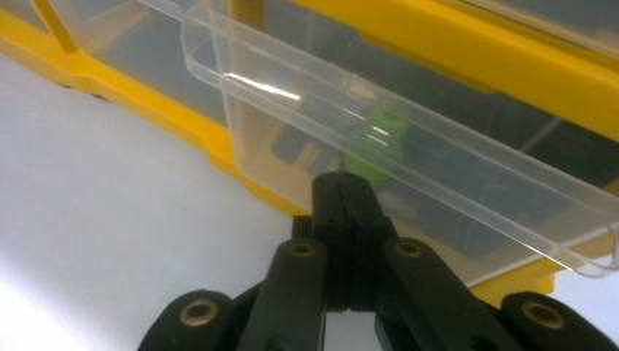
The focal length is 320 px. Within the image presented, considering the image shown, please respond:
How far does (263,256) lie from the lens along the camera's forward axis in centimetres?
15.6

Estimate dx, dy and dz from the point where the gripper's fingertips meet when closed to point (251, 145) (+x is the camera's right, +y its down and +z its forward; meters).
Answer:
(-0.036, -0.021, 0.038)

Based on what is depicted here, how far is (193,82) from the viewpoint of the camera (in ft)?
0.527

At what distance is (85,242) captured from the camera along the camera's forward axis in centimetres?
15.0

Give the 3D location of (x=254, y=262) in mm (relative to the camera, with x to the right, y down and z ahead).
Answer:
(-26, 42, 154)

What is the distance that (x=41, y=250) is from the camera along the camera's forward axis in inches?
5.76

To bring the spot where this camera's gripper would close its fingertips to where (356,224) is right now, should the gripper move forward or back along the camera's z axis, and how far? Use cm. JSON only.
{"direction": "back", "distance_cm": 3.6}

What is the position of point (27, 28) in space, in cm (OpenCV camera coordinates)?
(-16.6, -8.6, 18.6)

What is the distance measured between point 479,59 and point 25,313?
0.188m

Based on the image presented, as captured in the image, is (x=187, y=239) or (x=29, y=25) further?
(x=29, y=25)

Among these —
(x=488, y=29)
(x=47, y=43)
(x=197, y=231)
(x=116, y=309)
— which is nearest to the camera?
(x=488, y=29)

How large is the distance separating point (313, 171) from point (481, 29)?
0.300 feet

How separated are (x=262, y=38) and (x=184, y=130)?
8.9cm

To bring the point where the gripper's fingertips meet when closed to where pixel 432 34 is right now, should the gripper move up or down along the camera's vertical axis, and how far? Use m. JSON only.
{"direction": "up", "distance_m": 0.038}

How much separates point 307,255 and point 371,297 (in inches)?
0.78

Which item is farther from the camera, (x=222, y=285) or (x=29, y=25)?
(x=29, y=25)

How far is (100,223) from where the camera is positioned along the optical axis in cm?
15.6

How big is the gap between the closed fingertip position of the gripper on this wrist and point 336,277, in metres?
0.042

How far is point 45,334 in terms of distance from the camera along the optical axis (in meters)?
0.130

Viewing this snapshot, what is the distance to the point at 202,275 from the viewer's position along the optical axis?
0.148m

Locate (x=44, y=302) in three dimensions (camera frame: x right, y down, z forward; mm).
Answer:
(-114, 54, 136)

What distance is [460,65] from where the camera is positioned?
0.073 metres

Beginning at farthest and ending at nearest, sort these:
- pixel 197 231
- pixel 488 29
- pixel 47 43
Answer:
pixel 47 43, pixel 197 231, pixel 488 29

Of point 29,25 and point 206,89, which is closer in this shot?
point 206,89

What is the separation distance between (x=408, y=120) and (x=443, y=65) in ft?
0.074

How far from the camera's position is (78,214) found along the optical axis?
0.157 metres
